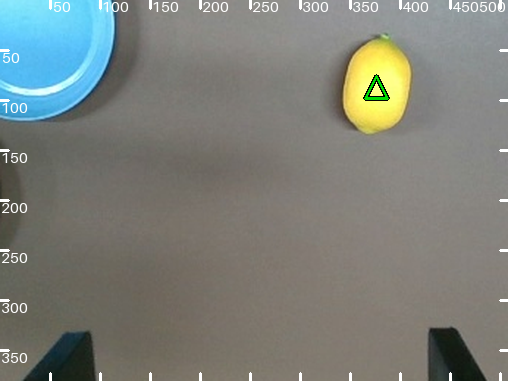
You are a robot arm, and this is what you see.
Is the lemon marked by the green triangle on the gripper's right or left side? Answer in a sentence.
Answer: Measured against the claw, the lemon marked by the green triangle lies right.
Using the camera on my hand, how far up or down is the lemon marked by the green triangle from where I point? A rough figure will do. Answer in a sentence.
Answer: The gripper's vertical error to the lemon marked by the green triangle, expressed in its own frame, is 57 millimetres up.
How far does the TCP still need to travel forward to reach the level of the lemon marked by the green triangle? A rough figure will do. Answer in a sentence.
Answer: For the fingertips to be even with the lemon marked by the green triangle, the arm must advance 351 millimetres.
